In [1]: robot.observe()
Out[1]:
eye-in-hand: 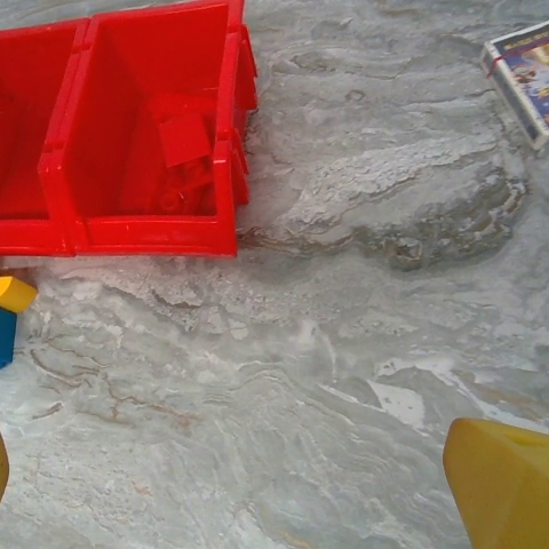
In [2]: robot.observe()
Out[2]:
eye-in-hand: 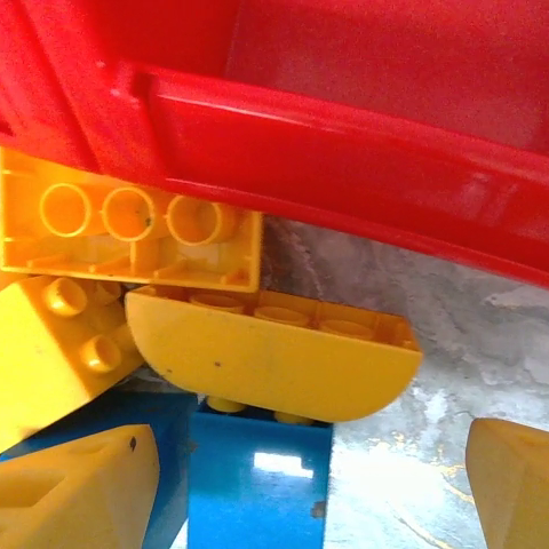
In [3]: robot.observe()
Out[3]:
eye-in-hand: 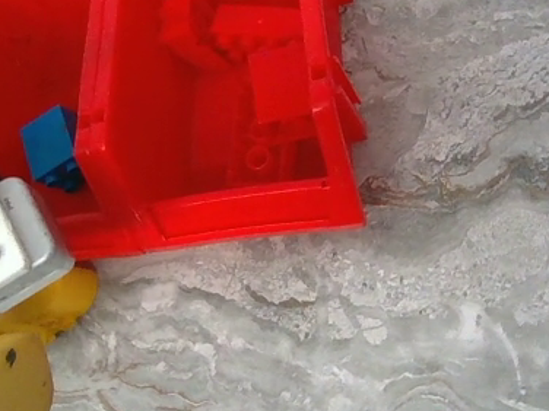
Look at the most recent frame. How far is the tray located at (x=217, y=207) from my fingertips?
18.8 centimetres
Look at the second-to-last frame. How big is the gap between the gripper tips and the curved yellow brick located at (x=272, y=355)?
2.0 centimetres
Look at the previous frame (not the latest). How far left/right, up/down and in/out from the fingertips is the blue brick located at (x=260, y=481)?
1.1 centimetres to the left, then 1.0 centimetres down, then 0.1 centimetres back
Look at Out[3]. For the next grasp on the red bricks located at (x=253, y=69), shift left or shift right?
left
